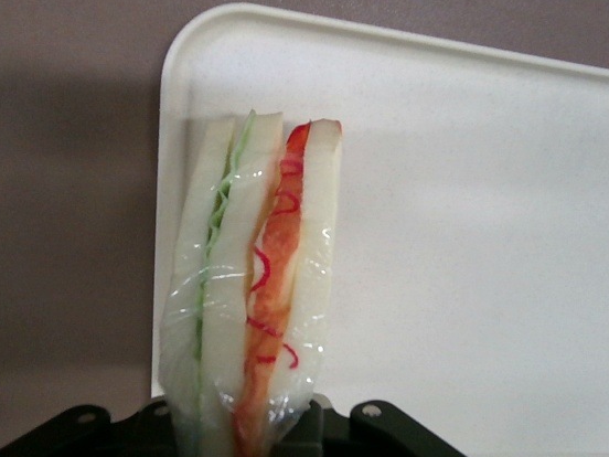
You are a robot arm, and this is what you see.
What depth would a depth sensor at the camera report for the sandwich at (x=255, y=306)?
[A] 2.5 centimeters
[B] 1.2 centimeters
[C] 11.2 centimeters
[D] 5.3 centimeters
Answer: [C]
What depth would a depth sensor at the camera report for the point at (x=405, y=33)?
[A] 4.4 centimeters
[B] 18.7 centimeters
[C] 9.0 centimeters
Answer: [B]
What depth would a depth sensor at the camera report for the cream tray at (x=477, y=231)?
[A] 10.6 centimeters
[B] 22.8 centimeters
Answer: [B]
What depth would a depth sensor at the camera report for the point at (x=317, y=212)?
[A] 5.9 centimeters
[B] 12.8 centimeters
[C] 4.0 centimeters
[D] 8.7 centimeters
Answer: [B]
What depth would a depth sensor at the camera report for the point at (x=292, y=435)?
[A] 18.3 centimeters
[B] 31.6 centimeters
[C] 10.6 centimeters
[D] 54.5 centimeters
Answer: [C]
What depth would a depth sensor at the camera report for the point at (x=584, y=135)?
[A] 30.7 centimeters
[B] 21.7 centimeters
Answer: [B]
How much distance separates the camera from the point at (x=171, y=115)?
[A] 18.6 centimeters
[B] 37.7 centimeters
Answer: [A]
